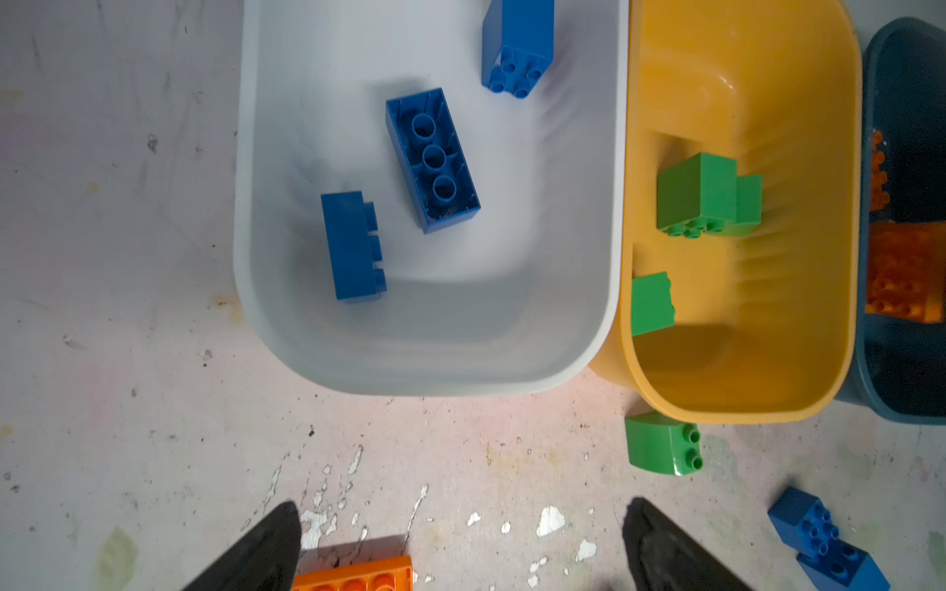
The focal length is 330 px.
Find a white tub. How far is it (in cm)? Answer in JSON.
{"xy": [490, 316], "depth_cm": 20.7}
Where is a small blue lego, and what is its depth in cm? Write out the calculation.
Position in the image: (350, 214)
Endpoints: (329, 249), (379, 242)
Apparent size = √((379 − 329)² + (249 − 242)²) = 50 px
True size ≈ 2.4 cm
Depth = focal length × true size / apparent size = 330 × 2.4 / 50 = 15.8 cm
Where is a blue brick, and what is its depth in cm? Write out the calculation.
Position in the image: (422, 130)
Endpoints: (401, 169), (461, 149)
Apparent size = √((461 − 401)² + (169 − 149)²) = 63 px
True size ≈ 3.4 cm
Depth = focal length × true size / apparent size = 330 × 3.4 / 63 = 17.8 cm
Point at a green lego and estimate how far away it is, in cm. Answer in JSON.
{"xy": [661, 440], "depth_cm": 21.5}
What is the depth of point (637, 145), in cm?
23.2
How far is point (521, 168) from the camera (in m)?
0.211
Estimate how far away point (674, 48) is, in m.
0.229
